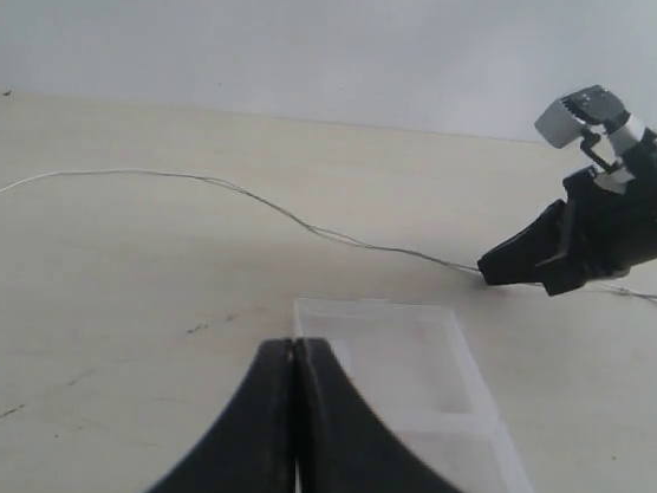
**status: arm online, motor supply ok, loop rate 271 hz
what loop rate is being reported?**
the loop rate is 271 hz.

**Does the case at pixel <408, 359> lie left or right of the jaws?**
Right

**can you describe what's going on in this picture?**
a pale tabletop has a whitish open tray on it and a thin cable running across behind it. a black robotic gripper reaches in from the right, close to the cable. dark gripper fingers also poke up from the bottom edge.

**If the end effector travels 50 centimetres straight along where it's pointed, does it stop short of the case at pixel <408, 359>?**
No

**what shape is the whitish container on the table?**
it looks roughly rectangular.

